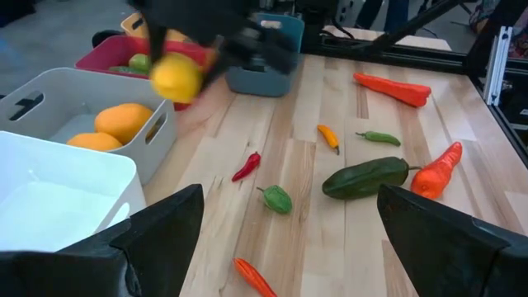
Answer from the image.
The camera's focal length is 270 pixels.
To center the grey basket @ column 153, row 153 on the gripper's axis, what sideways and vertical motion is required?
6.3 inches left, 2.7 inches down
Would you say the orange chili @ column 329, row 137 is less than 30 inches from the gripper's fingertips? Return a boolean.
True
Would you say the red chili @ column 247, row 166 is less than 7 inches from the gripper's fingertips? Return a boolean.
False
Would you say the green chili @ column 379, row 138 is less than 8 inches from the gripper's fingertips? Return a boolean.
False
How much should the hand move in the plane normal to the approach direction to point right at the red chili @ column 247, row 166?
1.5 inches left, 3.6 inches down
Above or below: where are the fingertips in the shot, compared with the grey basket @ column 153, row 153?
Below
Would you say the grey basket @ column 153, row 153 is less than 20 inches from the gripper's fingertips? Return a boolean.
True
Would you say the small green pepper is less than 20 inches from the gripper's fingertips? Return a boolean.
True
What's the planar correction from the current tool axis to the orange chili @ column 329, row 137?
3.4 inches right, 2.6 inches down
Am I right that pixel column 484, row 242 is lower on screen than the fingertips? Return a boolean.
True
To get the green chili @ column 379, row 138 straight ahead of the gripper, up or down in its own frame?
Down
